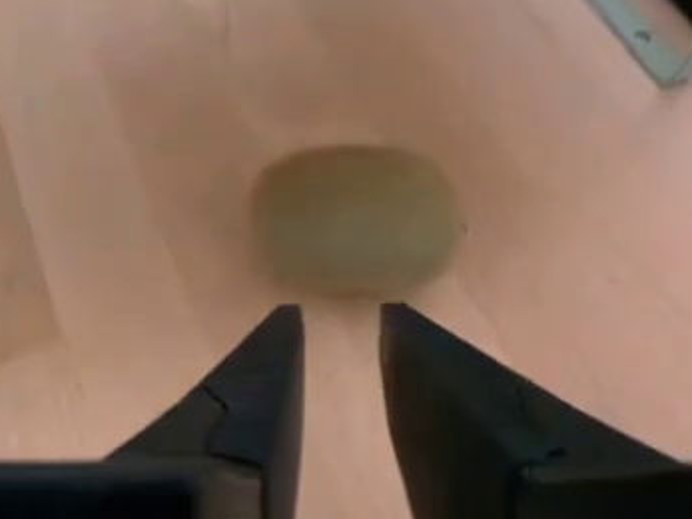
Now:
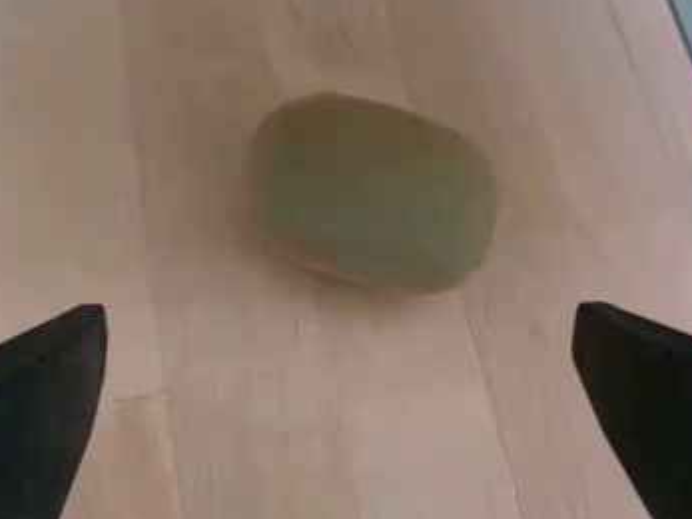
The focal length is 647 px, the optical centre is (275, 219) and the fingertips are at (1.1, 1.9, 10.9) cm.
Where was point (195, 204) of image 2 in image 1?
[223, 267]
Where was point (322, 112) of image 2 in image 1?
[294, 168]
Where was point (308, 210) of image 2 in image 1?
[309, 246]
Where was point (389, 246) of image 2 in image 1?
[382, 256]
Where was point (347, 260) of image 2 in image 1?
[353, 276]
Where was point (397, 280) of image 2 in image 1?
[397, 279]
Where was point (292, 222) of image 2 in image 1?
[301, 260]
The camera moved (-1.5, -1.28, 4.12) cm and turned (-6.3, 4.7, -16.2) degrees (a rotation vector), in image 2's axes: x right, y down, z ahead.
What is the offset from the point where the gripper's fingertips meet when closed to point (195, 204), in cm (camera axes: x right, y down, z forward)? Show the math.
In image 1: (223, 267)
Lens distortion: small
With the camera's turn undone = (223, 267) rotated by (6.3, -4.7, 16.2) degrees = (168, 173)
Parallax in y = 173 - 204 = -31 px
Pixels from centre = 173 - 219 = -46 px
Depth = (focal length * move down - pixels from centre * move ahead) / parallax = (647 * (-1.28) - (-46) * 4.12) / (-31) = (-828.16 - (-189.52)) / (-31) = -638.64 / (-31) = 20.6 cm
Right of the camera = (x - centre x) * depth / focal length = (195 - 275) * 20.6 / 647 = -2.5 cm
Down from the camera = (y - centre y) * depth / focal length = (204 - 219) * 20.6 / 647 = -0.5 cm
From the fingertips = (right, down, depth) - fingertips = (-2.5, -0.5, 20.6) - (1.1, 1.9, 10.9) = (-3.6, -2.4, 9.7) cm
Would the fingertips close on that exact spot? no
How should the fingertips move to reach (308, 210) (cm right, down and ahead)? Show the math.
In image 1: (309, 246)
Lens distortion: small
With the camera's turn undone = (309, 246) rotated by (6.3, -4.7, 16.2) degrees = (258, 177)
Parallax in x = 258 - 308 = -50 px
Pixels from centre = 258 - 275 = -17 px
Depth = (focal length * move right - pixels from centre * move ahead) / parallax = (647 * (-1.5) - (-17) * 4.12) / (-50) = (-970.5 - (-70.04)) / (-50) = -900.46 / (-50) = 18.0 cm
Right of the camera = (x - centre x) * depth / focal length = (308 - 275) * 18.0 / 647 = 0.9 cm
Down from the camera = (y - centre y) * depth / focal length = (210 - 219) * 18.0 / 647 = -0.3 cm
From the fingertips = (right, down, depth) - fingertips = (0.9, -0.3, 18.0) - (1.1, 1.9, 10.9) = (-0.2, -2.2, 7.1) cm
Would the fingertips close on that exact spot? no
